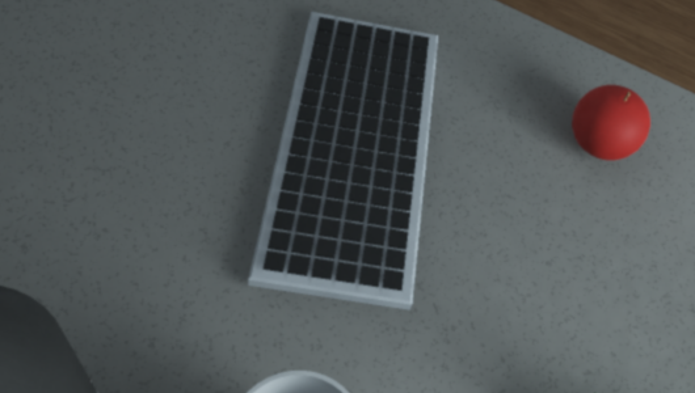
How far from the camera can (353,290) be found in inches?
23.55

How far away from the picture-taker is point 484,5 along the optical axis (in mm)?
809

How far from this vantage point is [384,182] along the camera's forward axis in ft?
2.139

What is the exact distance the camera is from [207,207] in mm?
643

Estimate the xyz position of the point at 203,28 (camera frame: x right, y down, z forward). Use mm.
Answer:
(-138, -164, 750)

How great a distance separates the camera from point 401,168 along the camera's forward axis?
0.662m

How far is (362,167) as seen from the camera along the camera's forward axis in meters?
0.662

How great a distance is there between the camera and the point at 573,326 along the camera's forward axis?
0.613m

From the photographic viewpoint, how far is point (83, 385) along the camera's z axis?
0.352 meters

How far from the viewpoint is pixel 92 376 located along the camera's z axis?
559 millimetres
